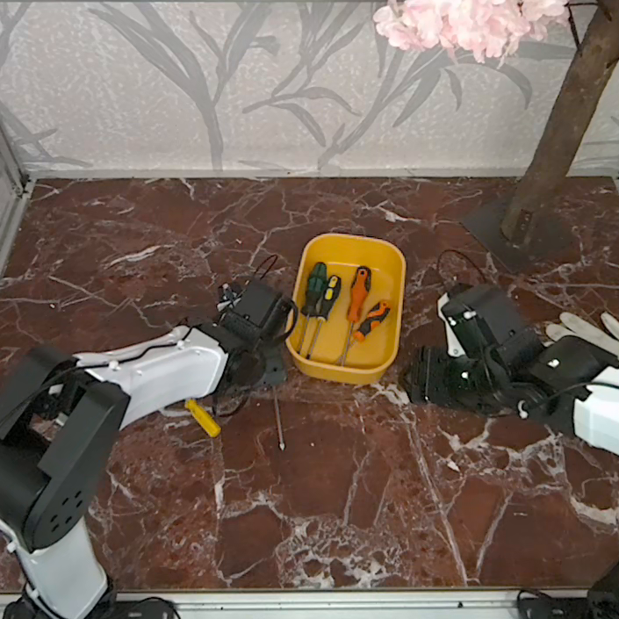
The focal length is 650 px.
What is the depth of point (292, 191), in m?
1.210
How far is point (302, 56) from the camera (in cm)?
108.1
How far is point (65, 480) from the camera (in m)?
0.465
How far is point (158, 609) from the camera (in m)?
0.763
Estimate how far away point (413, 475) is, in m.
0.871
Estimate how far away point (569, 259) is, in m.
1.106
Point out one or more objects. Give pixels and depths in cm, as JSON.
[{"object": "dark metal tree base plate", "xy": [557, 243], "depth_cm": 112.6}]
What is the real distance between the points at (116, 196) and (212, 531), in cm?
62.3
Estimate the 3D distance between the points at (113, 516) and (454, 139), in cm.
85.3
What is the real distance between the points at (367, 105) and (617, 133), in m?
0.473
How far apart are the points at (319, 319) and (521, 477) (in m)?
0.361
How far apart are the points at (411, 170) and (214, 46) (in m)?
0.456
